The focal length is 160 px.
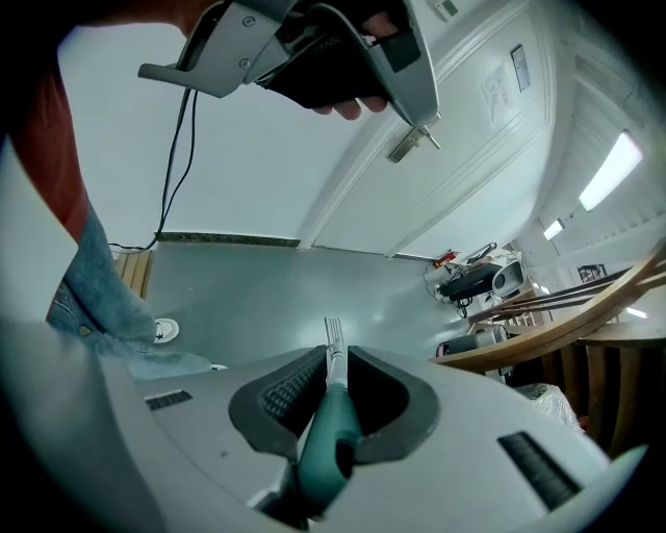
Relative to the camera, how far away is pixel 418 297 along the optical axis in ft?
6.644

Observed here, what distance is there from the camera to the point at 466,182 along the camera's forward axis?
3.537ft

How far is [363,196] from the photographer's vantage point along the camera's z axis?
1055 millimetres

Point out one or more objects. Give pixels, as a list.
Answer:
- teal mop handle (328, 438)

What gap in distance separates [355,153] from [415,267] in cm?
215.7

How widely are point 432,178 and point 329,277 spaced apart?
1.172 meters

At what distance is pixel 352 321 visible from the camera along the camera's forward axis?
128.5 centimetres

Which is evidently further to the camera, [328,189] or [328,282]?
[328,282]

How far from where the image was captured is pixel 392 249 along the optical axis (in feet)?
6.413

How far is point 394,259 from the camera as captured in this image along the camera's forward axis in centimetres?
214.8

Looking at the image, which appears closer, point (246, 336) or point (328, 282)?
point (246, 336)

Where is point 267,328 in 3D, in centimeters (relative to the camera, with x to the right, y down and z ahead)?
(-42.6, 39.9, 92.4)

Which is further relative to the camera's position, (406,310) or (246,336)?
(406,310)

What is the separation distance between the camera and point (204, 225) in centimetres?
84.7

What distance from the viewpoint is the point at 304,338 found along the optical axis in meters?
1.012

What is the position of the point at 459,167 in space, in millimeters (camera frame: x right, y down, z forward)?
(973, -772, 915)

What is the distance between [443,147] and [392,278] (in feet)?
4.828

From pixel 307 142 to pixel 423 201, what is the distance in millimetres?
1085
